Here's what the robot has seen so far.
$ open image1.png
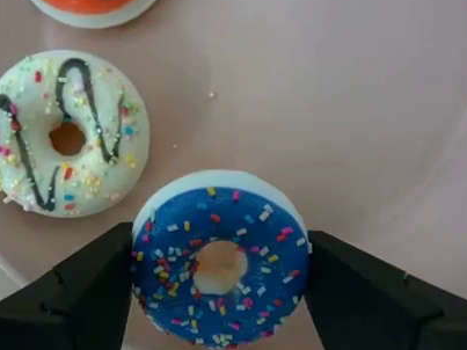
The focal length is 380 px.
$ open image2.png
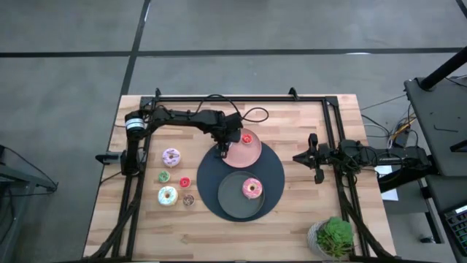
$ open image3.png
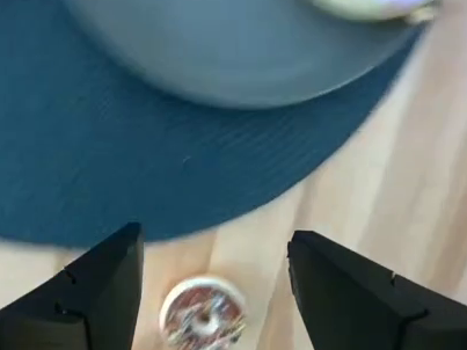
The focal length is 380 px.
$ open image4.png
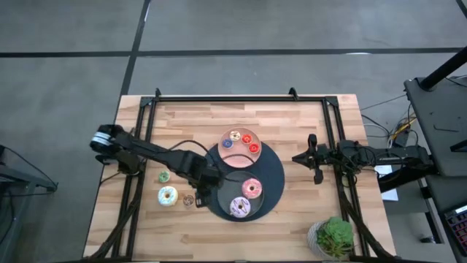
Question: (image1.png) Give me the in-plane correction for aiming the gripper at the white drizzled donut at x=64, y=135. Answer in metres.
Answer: 0.046 meters to the left and 0.029 meters up

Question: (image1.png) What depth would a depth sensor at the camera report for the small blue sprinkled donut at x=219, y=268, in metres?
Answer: About 0.095 meters

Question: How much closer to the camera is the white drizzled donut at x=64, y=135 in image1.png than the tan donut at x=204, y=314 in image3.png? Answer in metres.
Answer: 0.100 meters

